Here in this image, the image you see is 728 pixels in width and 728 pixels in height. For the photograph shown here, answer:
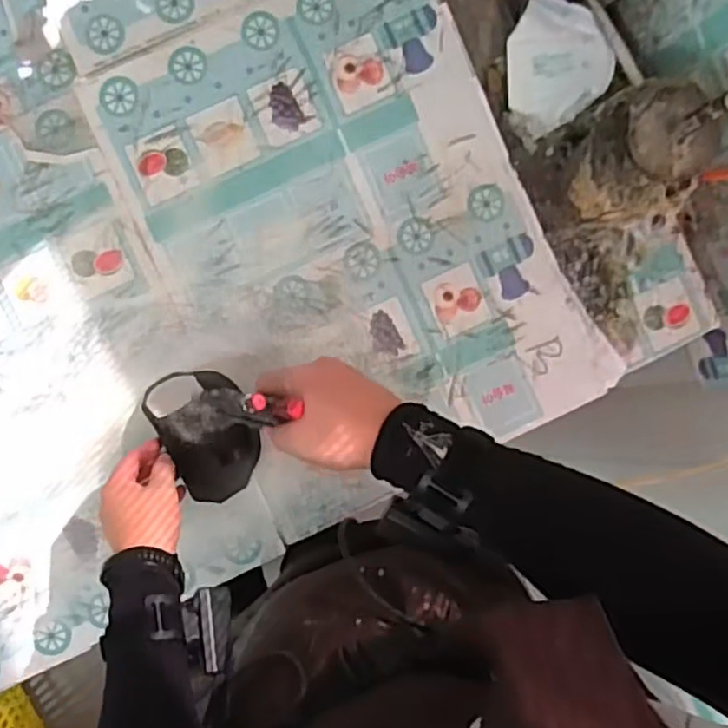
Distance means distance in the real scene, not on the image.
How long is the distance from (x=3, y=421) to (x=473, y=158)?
1.895 feet

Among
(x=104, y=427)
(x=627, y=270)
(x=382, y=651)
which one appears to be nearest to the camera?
(x=382, y=651)

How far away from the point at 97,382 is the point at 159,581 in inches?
10.42

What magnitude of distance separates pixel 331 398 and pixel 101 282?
1.082 ft

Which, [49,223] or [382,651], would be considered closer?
[382,651]

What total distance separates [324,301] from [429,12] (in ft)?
1.06

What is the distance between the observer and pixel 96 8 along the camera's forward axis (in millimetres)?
712

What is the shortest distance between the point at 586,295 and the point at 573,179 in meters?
0.12

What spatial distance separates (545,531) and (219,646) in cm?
25.9

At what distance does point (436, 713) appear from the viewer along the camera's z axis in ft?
1.17

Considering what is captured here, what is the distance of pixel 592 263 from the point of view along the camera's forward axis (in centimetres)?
82.5

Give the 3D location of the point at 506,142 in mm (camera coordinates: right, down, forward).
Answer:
(136, -227, 815)

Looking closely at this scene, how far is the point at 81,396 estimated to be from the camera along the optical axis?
658 mm

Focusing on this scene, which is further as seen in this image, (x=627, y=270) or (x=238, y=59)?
(x=627, y=270)

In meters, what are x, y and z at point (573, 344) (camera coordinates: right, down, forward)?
(0.215, -0.010, 0.811)

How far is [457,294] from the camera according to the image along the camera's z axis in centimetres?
77.9

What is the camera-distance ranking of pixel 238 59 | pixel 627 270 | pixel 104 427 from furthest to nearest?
pixel 627 270 > pixel 238 59 > pixel 104 427

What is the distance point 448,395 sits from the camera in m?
0.77

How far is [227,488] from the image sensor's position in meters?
0.67

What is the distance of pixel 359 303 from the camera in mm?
752

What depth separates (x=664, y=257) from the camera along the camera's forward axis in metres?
0.85

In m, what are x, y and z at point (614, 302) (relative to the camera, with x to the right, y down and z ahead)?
(0.260, -0.056, 0.835)
